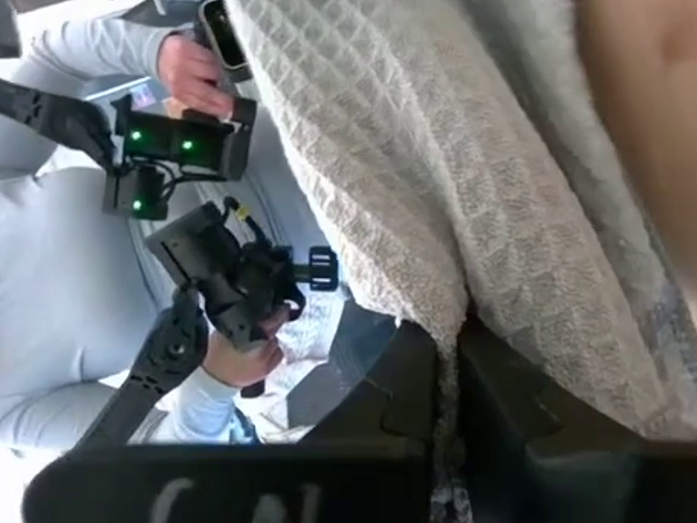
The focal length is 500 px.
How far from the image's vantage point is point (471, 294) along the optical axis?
0.095 m

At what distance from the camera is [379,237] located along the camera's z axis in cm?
9.8

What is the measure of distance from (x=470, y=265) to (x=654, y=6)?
0.209 feet

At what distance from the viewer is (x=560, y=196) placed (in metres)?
0.092

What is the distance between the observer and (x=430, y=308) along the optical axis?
0.091 m

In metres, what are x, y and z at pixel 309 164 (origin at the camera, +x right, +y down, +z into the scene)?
(-0.008, -0.020, 0.107)

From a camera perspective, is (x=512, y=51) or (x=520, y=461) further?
(x=512, y=51)

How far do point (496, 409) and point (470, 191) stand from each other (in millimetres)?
42

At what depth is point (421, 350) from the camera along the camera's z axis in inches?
3.34

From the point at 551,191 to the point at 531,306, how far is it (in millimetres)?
23

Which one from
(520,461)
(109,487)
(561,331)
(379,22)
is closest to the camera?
(109,487)

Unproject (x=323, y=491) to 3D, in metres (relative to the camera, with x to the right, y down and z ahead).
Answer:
(-0.002, 0.016, 0.035)

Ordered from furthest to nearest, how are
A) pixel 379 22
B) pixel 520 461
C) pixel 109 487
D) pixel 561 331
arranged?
pixel 379 22
pixel 561 331
pixel 520 461
pixel 109 487

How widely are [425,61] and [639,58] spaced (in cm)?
4.7

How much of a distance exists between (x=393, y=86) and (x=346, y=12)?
2.2 cm

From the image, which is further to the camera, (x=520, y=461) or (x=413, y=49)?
(x=413, y=49)

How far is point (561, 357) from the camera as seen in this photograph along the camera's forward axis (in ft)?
0.282

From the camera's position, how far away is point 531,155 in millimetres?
94

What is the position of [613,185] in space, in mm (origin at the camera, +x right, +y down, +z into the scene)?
(56, -16, 100)

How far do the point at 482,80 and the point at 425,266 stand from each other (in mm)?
40

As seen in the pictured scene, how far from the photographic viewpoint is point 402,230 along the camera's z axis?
97 millimetres

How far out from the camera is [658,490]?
3.3cm
